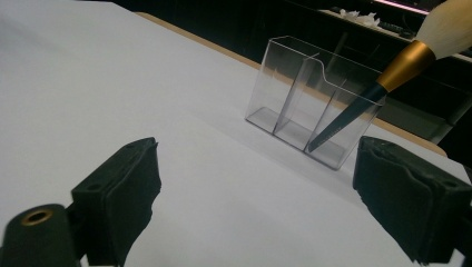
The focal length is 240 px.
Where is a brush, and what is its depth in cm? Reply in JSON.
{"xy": [443, 39], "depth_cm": 20.3}
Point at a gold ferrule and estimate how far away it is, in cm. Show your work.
Pixel: (415, 58)
Opposite edges: (396, 56), (413, 77)
Size in the image = √((413 − 396)² + (77 − 56)²) = 27 px
True size ≈ 2.5 cm
Distance = focal length × true size ÷ size in the image = 240 × 2.5 ÷ 27 = 22.2 cm
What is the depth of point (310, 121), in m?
0.261
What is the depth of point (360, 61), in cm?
159.2
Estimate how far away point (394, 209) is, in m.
0.075
